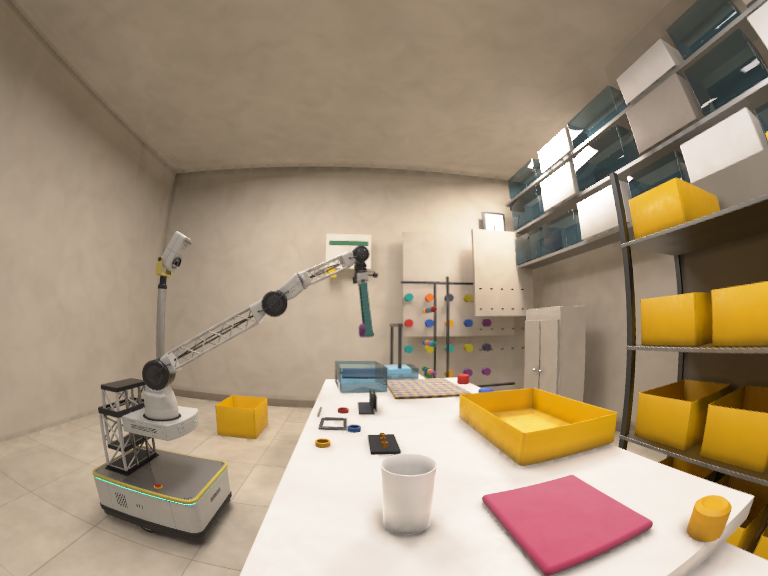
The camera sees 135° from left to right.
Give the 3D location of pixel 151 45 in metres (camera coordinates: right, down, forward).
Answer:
(-1.957, -2.041, 1.697)

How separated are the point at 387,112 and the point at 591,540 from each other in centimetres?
360.1

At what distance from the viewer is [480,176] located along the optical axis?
180.42 inches

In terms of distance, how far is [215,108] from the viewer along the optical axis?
279.0 cm

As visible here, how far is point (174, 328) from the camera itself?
389.2cm

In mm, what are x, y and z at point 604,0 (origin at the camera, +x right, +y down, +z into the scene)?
(1580, -2060, 1285)

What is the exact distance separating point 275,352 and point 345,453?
3515 millimetres

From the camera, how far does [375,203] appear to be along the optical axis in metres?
4.38

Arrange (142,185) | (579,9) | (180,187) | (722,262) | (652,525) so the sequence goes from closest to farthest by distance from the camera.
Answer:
(652,525) → (722,262) → (579,9) → (142,185) → (180,187)

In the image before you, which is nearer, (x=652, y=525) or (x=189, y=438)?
(x=652, y=525)

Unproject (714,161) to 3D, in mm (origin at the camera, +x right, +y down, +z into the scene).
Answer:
(1994, -763, 1126)

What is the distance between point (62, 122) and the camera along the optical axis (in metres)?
1.67

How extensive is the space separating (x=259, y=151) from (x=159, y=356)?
126.66 inches

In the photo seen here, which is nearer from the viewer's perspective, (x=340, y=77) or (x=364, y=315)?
(x=364, y=315)

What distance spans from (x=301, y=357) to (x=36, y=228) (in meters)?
3.41

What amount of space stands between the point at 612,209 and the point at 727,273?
133.0 centimetres

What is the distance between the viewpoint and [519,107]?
9.320 ft

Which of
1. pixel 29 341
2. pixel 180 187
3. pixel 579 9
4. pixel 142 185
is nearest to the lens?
pixel 579 9

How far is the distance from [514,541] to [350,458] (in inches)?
18.74

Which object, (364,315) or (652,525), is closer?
(652,525)

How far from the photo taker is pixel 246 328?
145.1 cm

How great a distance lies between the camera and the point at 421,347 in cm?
421.8

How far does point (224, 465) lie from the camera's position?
1.47m
